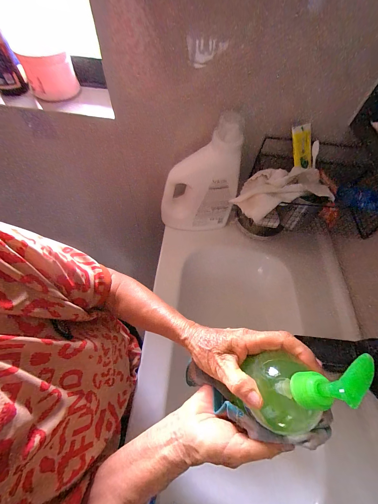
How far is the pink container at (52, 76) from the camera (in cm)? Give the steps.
Edges: (16, 54), (79, 93)
Physical size ≈ 16.1 cm
Size in the image = √((79 − 16)² + (93 − 54)²) = 74 px
Focal length ≈ 210 px
Distance = focal length × physical size / size in the image = 210 × 16.1 / 74 = 45.7 cm
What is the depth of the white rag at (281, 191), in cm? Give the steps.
Edges: (231, 202), (320, 175)
Physical size ≈ 19.2 cm
Size in the image = √((320 − 231)² + (202 − 175)²) = 93 px
Distance = focal length × physical size / size in the image = 210 × 19.2 / 93 = 43.4 cm
